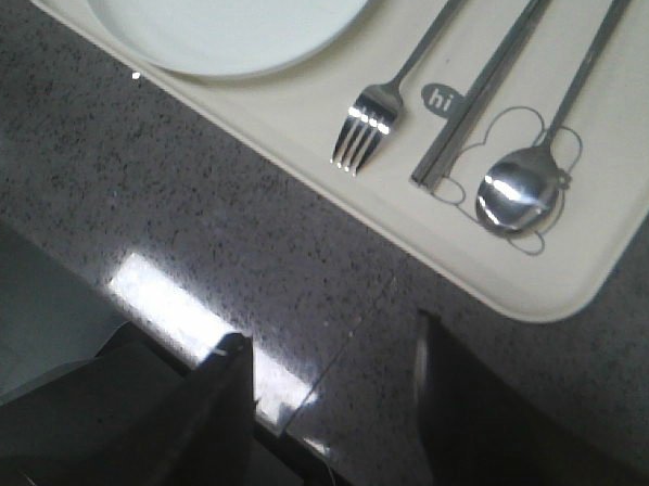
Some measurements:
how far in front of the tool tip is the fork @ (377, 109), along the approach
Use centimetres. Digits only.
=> 18.5
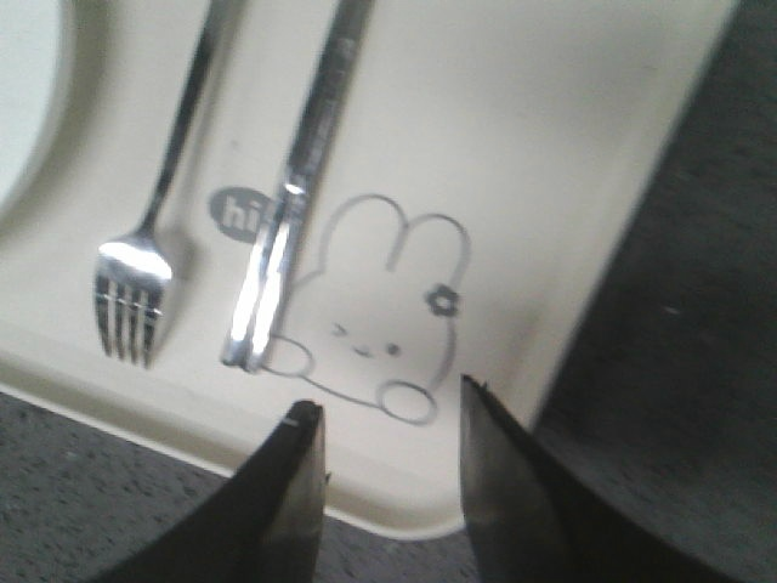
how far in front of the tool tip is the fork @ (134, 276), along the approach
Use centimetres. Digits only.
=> 8.4
